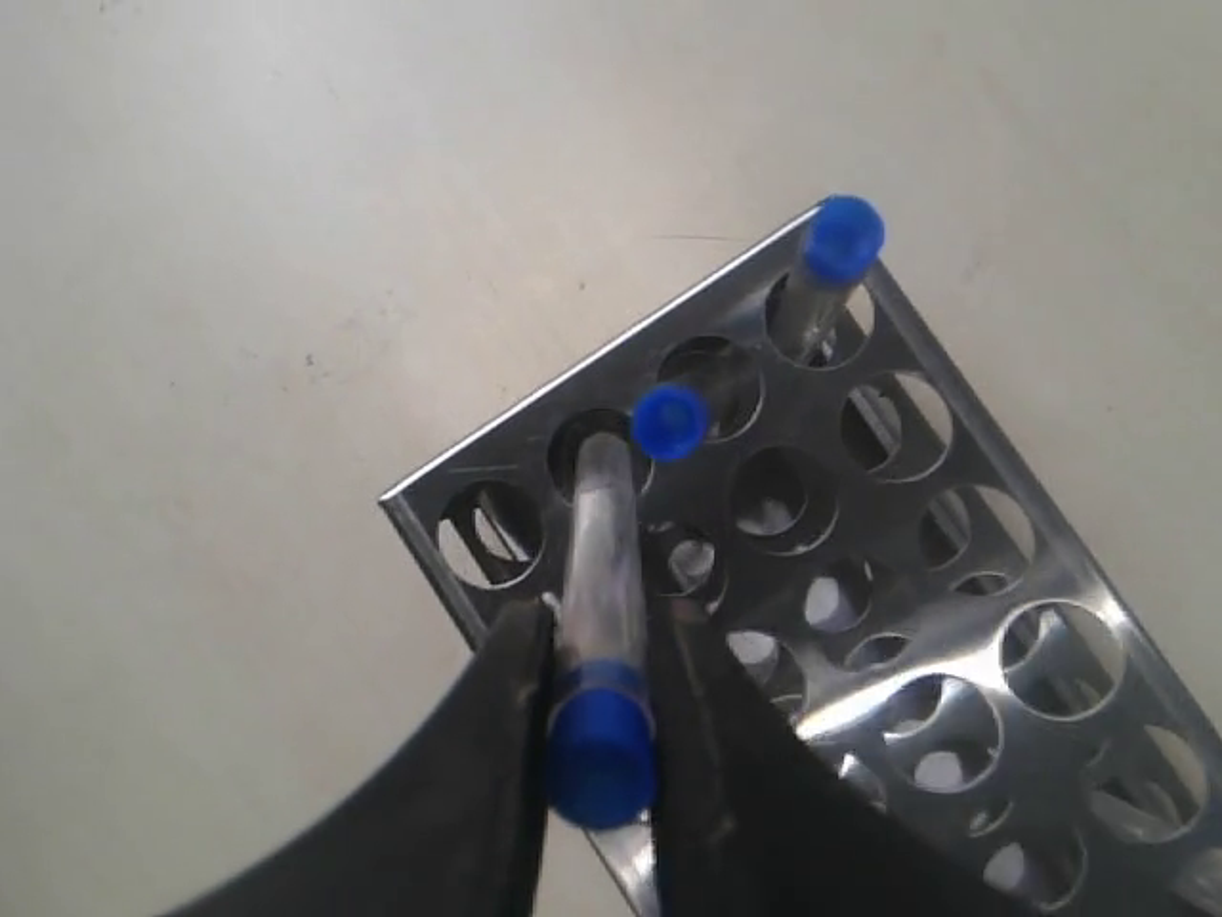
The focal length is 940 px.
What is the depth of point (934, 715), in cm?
18.1
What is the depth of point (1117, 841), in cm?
17.5
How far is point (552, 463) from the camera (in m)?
0.180
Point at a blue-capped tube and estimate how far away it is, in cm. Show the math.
Position in the image: (842, 239)
Endpoints: (795, 264), (853, 293)
Size in the image = √((853 − 795)² + (293 − 264)²) = 65 px
Actual size ≈ 1.1 cm
Distance from the camera = focal length × actual size / size in the image = 940 × 1.1 / 65 = 15.9 cm
